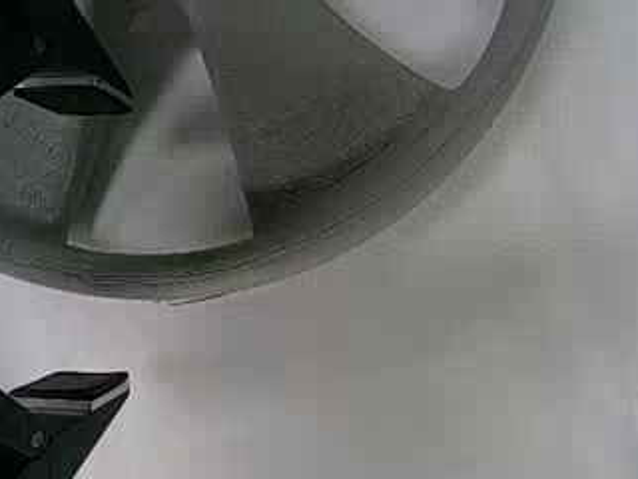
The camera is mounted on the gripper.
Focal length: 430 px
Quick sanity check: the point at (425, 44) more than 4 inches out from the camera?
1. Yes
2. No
1

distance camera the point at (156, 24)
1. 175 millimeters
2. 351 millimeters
1

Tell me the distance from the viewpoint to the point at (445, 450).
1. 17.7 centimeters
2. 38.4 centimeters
1

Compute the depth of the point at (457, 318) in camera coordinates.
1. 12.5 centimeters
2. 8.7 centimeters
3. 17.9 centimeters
3

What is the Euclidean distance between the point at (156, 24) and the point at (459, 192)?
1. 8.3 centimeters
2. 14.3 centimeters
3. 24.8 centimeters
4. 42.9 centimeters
2

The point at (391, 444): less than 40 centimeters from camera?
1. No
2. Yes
2

